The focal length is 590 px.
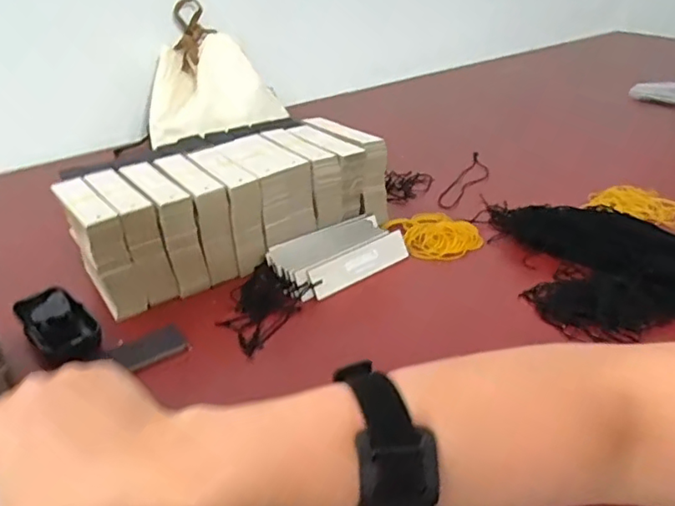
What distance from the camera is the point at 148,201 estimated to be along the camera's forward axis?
1.878 ft

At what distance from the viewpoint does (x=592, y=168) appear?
95.1 centimetres

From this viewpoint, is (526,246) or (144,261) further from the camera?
(526,246)

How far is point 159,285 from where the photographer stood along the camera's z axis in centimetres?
60.3

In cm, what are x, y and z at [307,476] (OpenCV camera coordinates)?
(-1.4, 9.9, 26.1)

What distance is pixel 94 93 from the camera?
4.842ft

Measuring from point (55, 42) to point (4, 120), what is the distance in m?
0.292

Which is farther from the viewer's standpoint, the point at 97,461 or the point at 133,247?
the point at 133,247

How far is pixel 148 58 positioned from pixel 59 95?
0.316 metres

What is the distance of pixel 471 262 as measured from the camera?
2.183 ft

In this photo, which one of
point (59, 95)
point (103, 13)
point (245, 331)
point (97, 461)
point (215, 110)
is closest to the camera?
point (97, 461)

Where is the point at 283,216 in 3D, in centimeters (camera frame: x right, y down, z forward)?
(-5.9, -4.0, 64.7)

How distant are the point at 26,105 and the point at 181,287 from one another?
1.192m

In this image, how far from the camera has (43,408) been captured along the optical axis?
261 millimetres

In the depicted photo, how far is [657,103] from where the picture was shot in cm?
111.9

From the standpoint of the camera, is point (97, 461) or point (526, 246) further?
point (526, 246)

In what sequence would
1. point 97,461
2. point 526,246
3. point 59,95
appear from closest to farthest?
1. point 97,461
2. point 526,246
3. point 59,95

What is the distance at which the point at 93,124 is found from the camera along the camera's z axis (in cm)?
151.6

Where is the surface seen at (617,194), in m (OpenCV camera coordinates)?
(0.355, -0.074, 0.743)

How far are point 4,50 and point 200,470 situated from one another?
1.495 m

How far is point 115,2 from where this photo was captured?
126.9 centimetres

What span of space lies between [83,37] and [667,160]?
1.236m

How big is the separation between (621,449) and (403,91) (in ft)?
3.193
